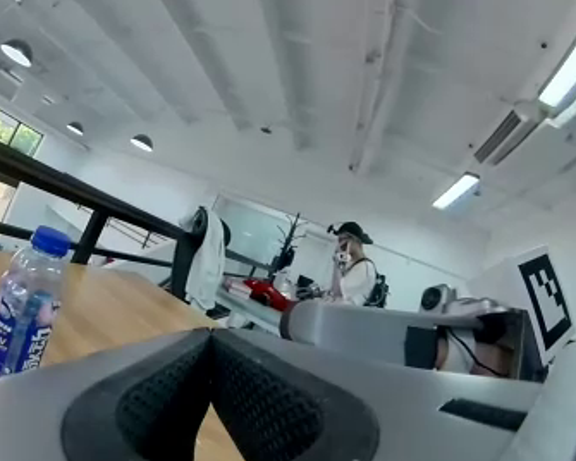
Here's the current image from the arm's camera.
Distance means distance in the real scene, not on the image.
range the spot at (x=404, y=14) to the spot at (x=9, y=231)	3.2 m
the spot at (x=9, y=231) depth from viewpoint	0.5 m
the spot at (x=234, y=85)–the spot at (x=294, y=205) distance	2.7 m
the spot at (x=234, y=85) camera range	4.4 m
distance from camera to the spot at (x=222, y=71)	4.0 m
